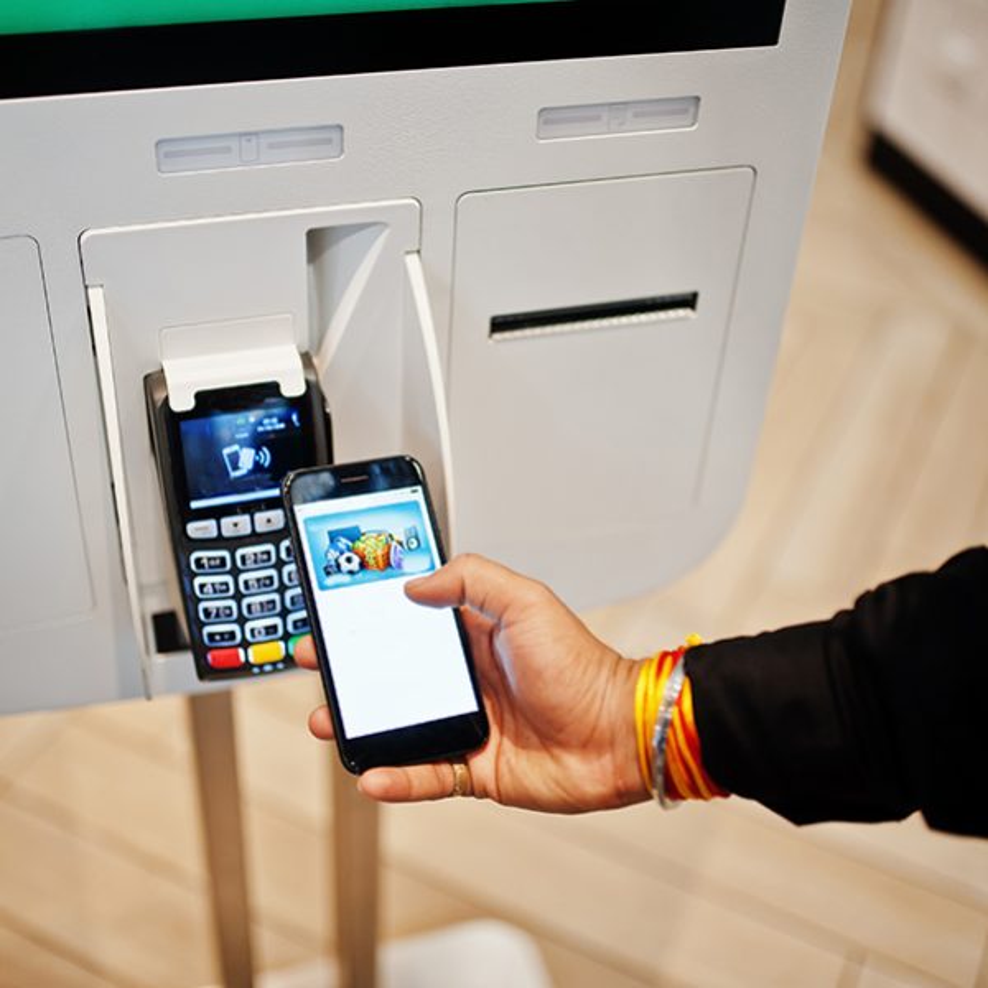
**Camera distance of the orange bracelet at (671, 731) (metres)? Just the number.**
1.008

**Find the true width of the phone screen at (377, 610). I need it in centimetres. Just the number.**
6.0

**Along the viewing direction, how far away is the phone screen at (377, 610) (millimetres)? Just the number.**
973

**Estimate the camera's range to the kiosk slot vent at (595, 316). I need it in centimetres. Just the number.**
99.5

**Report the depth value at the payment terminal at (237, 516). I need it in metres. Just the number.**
0.948

